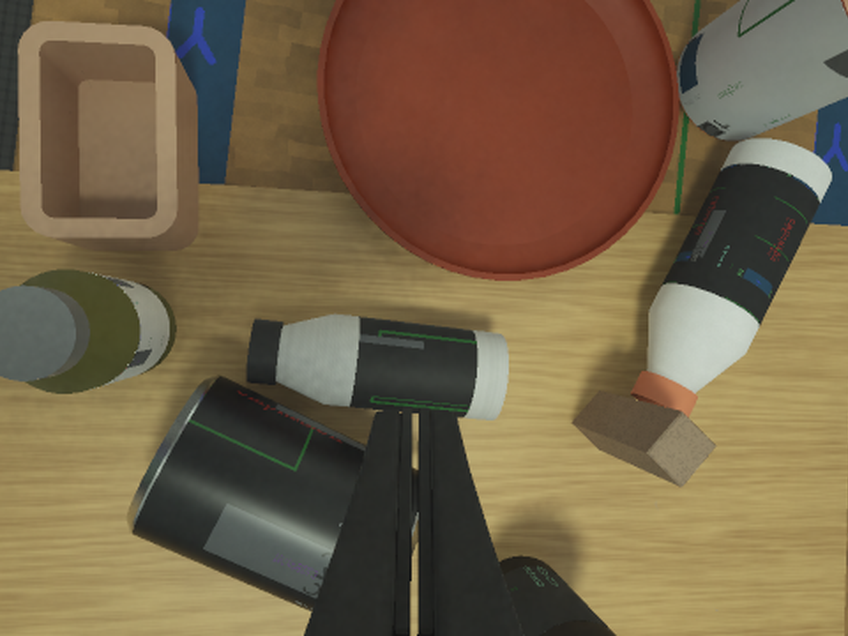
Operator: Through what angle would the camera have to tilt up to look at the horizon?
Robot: about 81°
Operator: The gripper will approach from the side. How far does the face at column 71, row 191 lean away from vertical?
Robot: about 1°
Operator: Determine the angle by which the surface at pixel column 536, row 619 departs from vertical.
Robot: about 0°
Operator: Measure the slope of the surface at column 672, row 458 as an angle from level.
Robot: about 1°
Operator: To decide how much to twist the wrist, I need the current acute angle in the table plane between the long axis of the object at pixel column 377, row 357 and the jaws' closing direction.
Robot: about 6°
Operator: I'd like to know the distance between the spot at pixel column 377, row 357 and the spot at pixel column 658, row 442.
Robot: about 125 millimetres
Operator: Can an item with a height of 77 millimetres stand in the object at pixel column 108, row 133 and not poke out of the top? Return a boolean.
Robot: false
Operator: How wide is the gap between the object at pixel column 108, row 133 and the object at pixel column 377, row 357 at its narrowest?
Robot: about 49 millimetres
